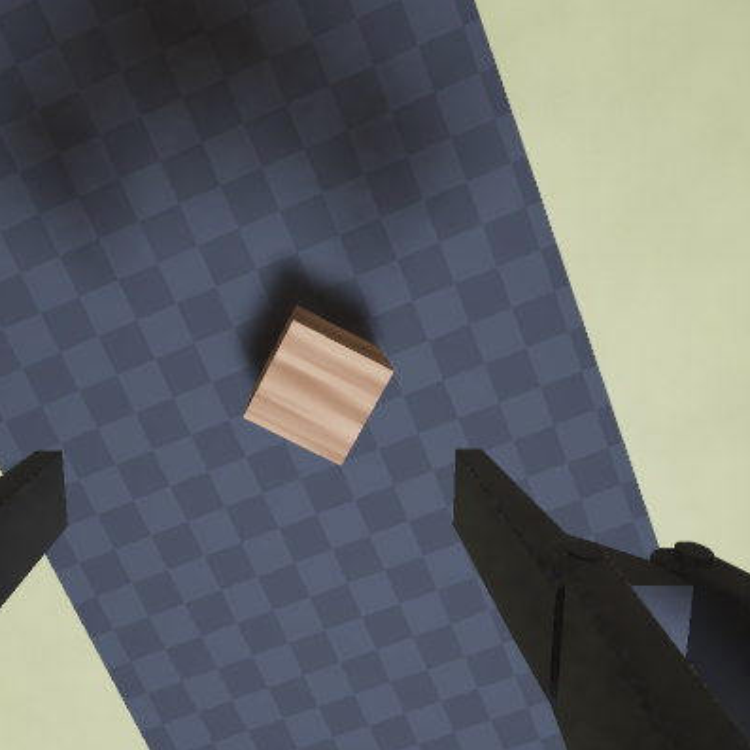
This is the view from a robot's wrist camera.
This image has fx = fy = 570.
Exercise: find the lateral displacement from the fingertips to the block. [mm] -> right 15
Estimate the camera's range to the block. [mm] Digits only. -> 191
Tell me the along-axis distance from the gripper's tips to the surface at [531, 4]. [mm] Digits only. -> 98
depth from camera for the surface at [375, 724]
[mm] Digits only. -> 257
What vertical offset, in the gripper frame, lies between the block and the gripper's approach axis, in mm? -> up 7
